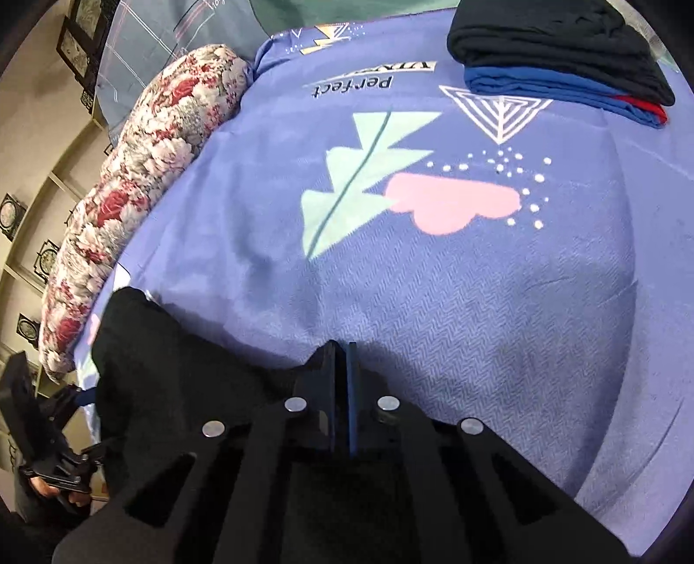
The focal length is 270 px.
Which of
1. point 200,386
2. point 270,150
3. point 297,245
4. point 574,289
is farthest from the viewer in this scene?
point 270,150

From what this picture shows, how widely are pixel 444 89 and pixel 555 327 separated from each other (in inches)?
8.78

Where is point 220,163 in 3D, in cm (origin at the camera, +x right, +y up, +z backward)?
(-18.7, 17.7, -34.0)

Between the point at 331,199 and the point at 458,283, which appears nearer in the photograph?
the point at 458,283

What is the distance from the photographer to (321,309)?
160mm

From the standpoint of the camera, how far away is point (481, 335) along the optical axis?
0.114 meters

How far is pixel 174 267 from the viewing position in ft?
0.892

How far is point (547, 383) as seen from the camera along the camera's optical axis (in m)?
0.089

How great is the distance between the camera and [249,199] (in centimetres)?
25.4

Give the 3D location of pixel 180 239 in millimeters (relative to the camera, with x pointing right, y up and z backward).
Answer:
(-215, 56, -297)

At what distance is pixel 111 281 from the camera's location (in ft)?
1.167

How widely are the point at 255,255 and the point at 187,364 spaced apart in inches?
4.20

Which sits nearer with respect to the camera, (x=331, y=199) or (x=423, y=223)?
(x=423, y=223)

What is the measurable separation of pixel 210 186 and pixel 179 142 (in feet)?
0.677

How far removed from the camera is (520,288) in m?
0.115

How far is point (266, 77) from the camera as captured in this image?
0.408 metres

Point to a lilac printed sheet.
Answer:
(477, 304)
